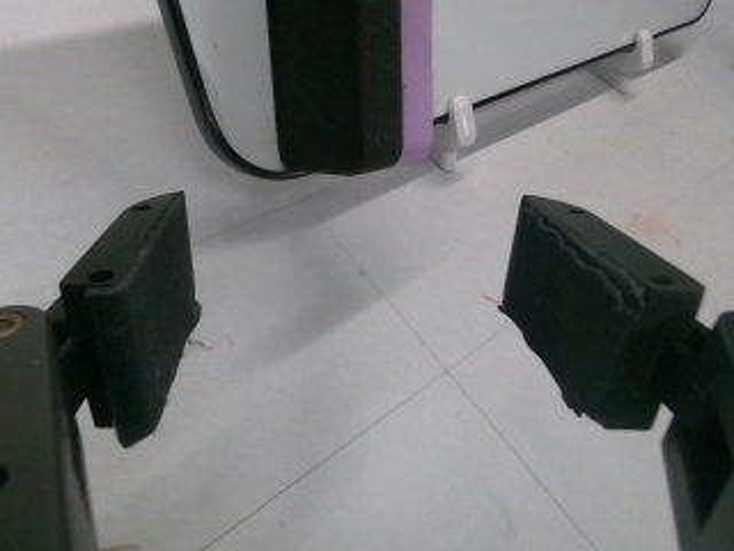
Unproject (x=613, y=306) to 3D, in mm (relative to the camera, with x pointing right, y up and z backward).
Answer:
(40, -5, -84)

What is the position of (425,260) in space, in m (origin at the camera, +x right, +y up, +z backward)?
(0.024, 0.006, -0.213)

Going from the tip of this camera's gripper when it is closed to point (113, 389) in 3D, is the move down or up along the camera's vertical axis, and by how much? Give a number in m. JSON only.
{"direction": "down", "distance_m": 0.023}

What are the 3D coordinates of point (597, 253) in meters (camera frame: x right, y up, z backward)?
(0.040, 0.004, -0.090)

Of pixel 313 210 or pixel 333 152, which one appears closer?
pixel 333 152

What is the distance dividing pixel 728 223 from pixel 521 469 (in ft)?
0.68

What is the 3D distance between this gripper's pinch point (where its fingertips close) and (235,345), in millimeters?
78

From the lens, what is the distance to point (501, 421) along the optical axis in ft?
0.59

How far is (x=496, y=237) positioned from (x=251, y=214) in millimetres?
111

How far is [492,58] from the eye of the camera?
23.8 cm

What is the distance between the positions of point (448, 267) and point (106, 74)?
0.18 metres

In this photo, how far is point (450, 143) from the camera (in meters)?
0.23

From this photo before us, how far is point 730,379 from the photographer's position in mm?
69

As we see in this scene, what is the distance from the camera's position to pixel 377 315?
0.627 feet

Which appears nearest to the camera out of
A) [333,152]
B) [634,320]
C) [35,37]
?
[634,320]

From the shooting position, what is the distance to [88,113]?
209 mm

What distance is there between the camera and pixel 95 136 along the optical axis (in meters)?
0.20

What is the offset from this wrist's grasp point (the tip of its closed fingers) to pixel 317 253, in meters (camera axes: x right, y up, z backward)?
(-0.015, 0.004, -0.092)

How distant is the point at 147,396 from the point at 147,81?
7.82 inches

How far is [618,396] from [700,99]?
0.36m

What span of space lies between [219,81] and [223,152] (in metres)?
0.02

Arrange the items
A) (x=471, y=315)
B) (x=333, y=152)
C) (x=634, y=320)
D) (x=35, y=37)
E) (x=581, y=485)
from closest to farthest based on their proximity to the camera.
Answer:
1. (x=634, y=320)
2. (x=333, y=152)
3. (x=581, y=485)
4. (x=471, y=315)
5. (x=35, y=37)

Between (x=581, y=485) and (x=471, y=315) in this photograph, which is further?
(x=471, y=315)

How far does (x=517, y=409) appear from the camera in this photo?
0.608 ft

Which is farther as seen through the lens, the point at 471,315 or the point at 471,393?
the point at 471,315

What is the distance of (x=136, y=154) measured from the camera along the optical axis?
0.20 meters

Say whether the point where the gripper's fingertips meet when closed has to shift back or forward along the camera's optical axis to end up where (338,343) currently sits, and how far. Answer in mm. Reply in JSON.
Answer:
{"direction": "forward", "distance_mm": 72}
